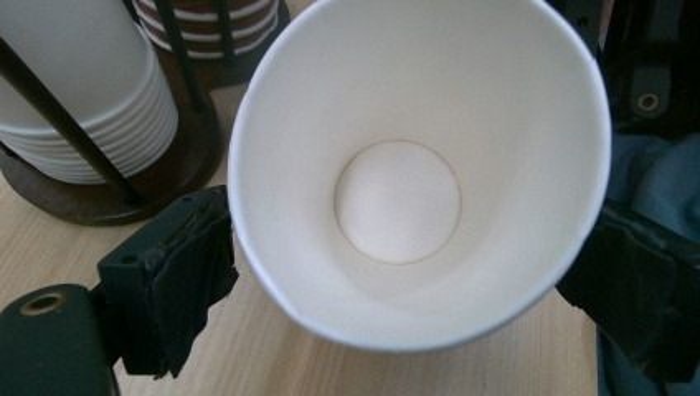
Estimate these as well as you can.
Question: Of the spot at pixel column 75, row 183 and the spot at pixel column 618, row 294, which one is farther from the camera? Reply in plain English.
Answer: The spot at pixel column 75, row 183 sits farther back.

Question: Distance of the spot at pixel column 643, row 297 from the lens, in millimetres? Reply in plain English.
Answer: About 66 mm.

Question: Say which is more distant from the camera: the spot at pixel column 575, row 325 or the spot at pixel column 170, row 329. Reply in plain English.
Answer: I'd go with the spot at pixel column 575, row 325.

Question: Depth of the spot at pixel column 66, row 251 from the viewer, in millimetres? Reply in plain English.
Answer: Roughly 175 mm from the viewpoint.

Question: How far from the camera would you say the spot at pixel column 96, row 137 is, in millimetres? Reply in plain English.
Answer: Maybe 150 mm.

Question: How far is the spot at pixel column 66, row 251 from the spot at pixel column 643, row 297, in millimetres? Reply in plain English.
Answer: Straight line: 223 mm.

